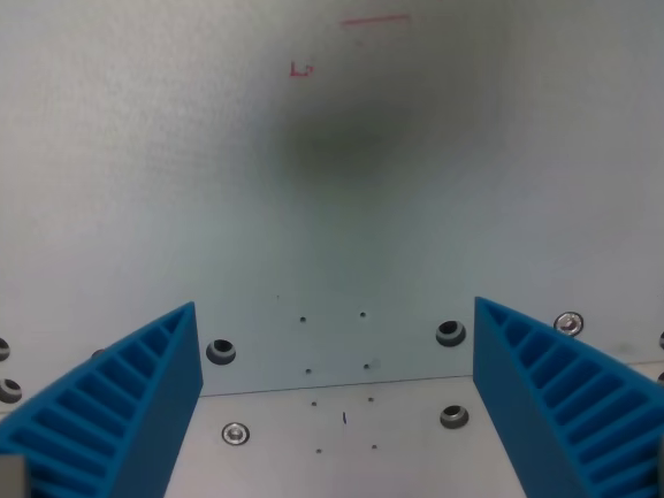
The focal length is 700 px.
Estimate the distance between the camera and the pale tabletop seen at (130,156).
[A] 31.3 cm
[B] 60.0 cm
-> [A]
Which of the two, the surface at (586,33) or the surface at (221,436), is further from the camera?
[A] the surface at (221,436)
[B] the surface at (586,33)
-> [A]
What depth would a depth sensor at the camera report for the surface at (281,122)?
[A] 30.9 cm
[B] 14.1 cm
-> [A]
